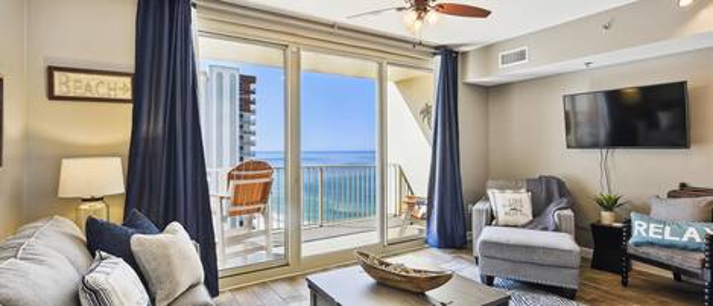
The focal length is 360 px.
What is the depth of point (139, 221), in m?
2.07
